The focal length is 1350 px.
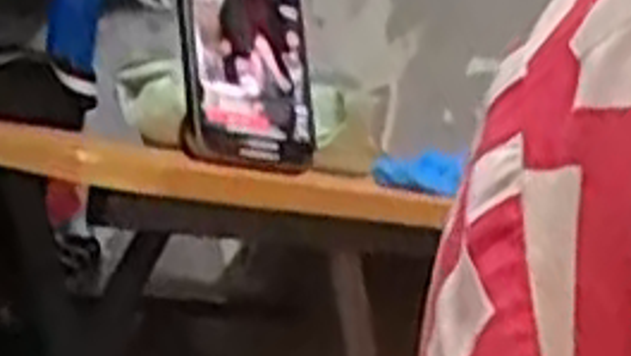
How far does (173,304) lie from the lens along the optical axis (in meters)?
1.451

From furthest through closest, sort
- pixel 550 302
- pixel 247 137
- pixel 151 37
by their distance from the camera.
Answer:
pixel 151 37, pixel 247 137, pixel 550 302

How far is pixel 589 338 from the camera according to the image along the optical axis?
24.7cm

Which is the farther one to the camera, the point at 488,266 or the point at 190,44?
the point at 190,44

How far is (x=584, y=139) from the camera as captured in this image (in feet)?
0.833

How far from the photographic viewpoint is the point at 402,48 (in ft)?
5.122

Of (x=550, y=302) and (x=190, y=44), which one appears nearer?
(x=550, y=302)

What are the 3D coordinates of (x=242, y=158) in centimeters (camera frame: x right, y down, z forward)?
(-4.0, -1.0, 73.5)

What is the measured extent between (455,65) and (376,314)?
0.634 m

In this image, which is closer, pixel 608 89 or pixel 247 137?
pixel 608 89

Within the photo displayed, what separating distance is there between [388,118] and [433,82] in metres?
0.066

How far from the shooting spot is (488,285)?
25.7cm

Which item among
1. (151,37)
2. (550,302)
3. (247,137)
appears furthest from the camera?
(151,37)

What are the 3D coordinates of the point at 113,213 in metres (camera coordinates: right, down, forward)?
(-0.110, 0.020, 0.732)

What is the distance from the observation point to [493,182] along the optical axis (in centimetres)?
26.4

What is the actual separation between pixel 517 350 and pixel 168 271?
3.919ft

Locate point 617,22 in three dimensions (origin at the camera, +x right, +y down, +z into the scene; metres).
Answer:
(0.057, -0.029, 0.257)

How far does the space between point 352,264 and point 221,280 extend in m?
0.645

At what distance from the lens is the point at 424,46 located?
154.0 cm

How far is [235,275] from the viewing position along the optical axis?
153.5 centimetres

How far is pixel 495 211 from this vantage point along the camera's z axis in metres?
0.262

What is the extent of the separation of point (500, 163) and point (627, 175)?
0.092 feet
